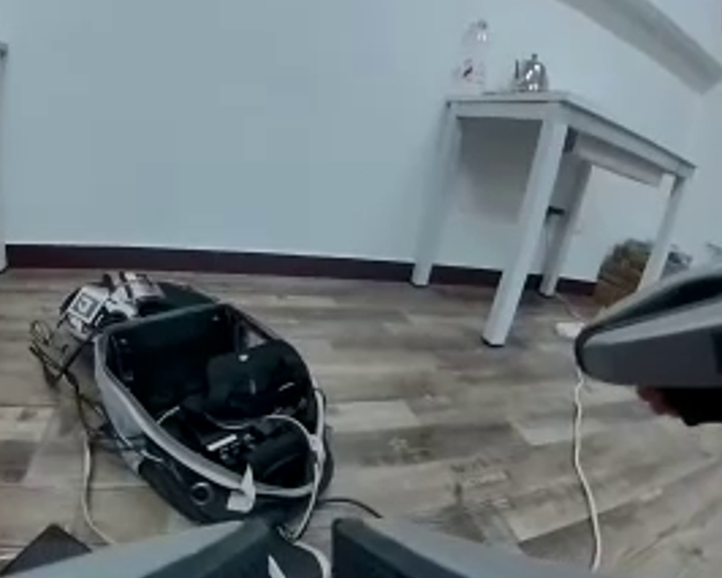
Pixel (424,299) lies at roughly 1.57 meters from the camera.
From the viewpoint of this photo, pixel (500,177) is 1.70 meters away.
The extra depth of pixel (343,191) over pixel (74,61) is 0.49 meters.
